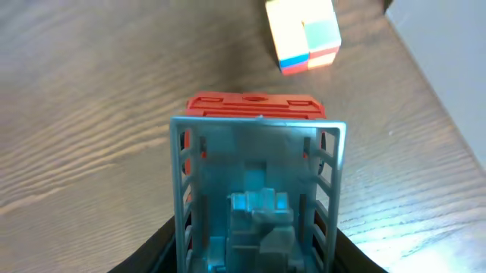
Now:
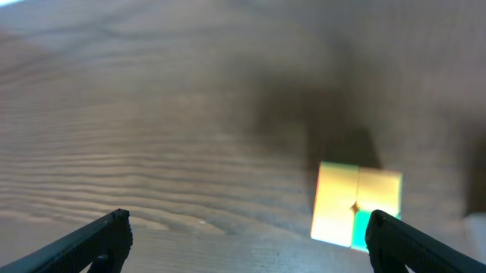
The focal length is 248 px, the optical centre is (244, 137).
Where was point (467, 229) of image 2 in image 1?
[389, 20]
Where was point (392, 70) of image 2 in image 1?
out of view
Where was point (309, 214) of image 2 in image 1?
[276, 67]
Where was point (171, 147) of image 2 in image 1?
[141, 72]
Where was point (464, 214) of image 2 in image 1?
[383, 12]
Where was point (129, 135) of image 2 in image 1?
[97, 81]
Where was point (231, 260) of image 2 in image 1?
hidden
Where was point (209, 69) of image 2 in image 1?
out of view
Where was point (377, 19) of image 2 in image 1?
out of view
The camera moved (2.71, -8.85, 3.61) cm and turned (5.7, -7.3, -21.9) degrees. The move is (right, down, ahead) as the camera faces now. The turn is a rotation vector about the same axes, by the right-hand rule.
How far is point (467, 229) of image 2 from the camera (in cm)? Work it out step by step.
In image 1: (389, 20)
Lens distortion: small
Without the rotation = (389, 20) rotated by (-5.7, 7.3, 21.9) degrees = (461, 110)
Shift in y = 110 - 229 = -119 px
Pixels from centre = 110 - 137 = -27 px
Depth = (focal length × move down - pixels from centre × move ahead) / shift = (248 × (-8.85) - (-27) × 3.61) / (-119) = (-2194.8 - (-97.47)) / (-119) = -2097.33 / (-119) = 17.6 cm
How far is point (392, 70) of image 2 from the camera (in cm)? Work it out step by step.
In image 1: out of view, so can't triangulate
Depth by eye ≈ 21.2 cm
